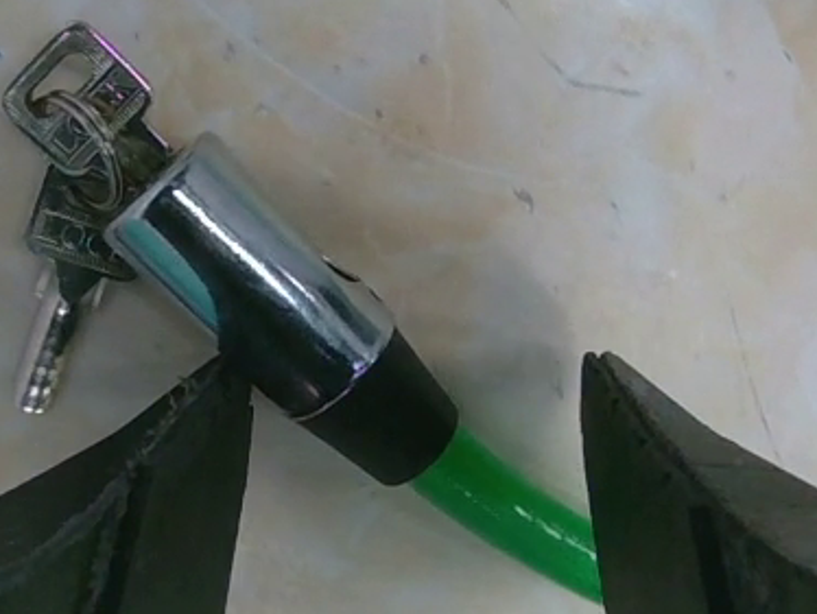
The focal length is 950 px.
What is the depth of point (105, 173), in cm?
13.9
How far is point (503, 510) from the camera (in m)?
0.162
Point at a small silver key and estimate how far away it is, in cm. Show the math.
Position in the image: (73, 287)
Opposite edges: (28, 413), (76, 270)
Span in the image = √((76 - 28)² + (413 - 270)²) = 151 px
True span ≈ 2.5 cm
Depth = focal length · true span / span in the image = 950 · 2.5 / 151 = 15.7 cm
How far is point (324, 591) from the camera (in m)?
0.164
